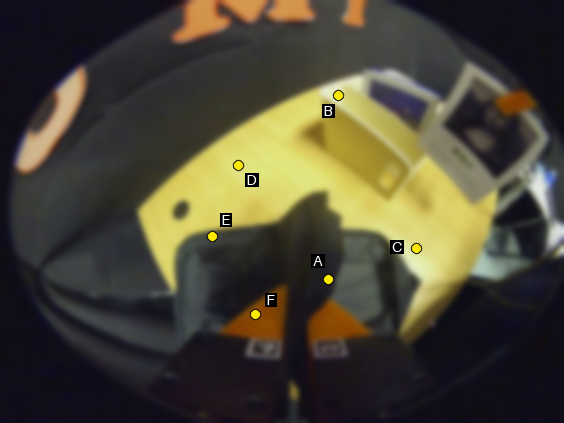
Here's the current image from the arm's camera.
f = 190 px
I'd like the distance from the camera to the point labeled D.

478 mm

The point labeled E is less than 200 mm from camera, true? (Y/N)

N

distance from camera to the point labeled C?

320 mm

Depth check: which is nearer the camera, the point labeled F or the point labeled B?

the point labeled F

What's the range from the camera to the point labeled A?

122 mm

